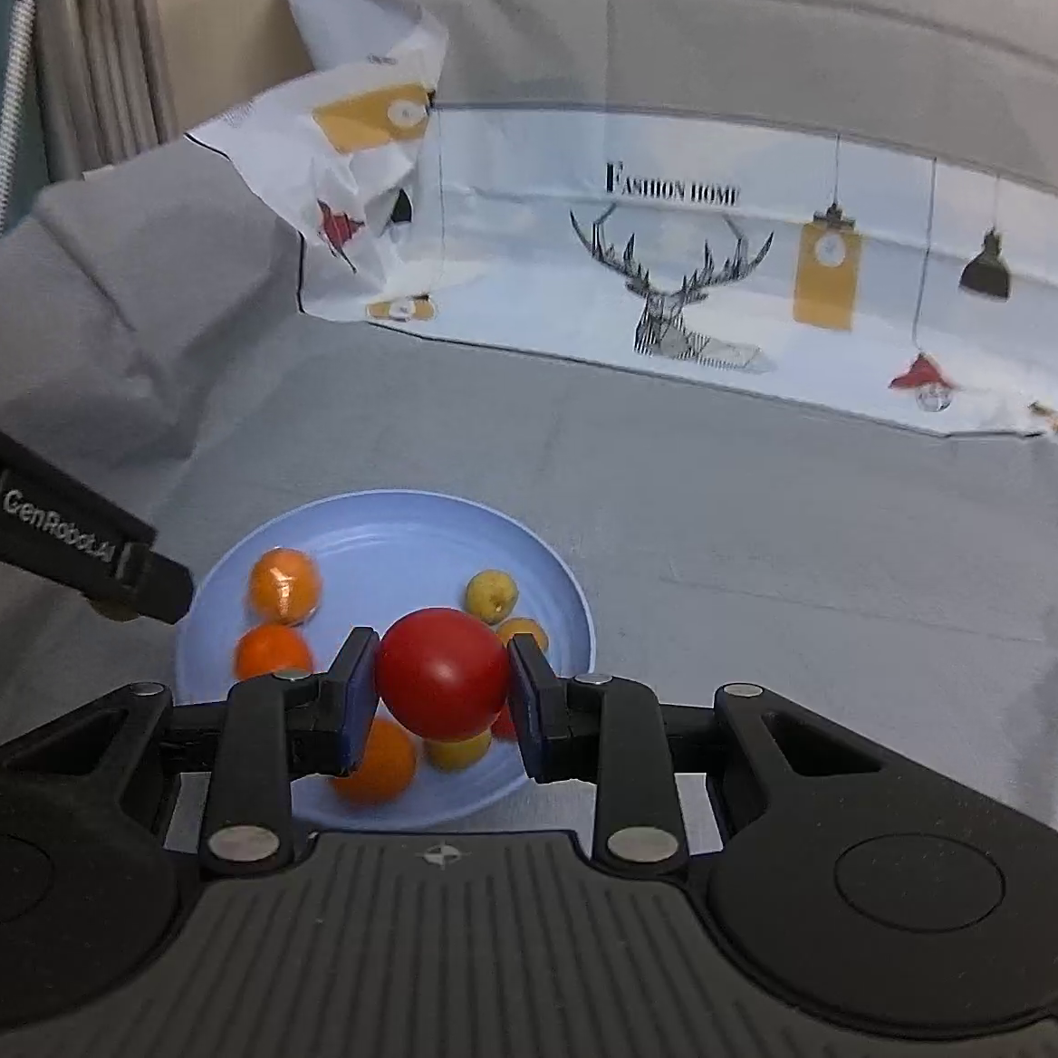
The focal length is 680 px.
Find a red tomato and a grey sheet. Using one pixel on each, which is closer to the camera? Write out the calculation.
Red tomato: at (443, 667), depth ≈ 12.3 cm
Grey sheet: at (972, 601), depth ≈ 31.8 cm
Compare the depths: 12.3 < 31.8
Closer: red tomato
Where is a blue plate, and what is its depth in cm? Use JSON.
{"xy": [393, 553], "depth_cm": 36.6}
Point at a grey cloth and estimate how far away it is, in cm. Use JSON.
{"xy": [710, 1], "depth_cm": 45.4}
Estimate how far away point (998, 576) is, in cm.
32.7
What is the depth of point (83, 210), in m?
0.367
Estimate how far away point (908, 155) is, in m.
0.444
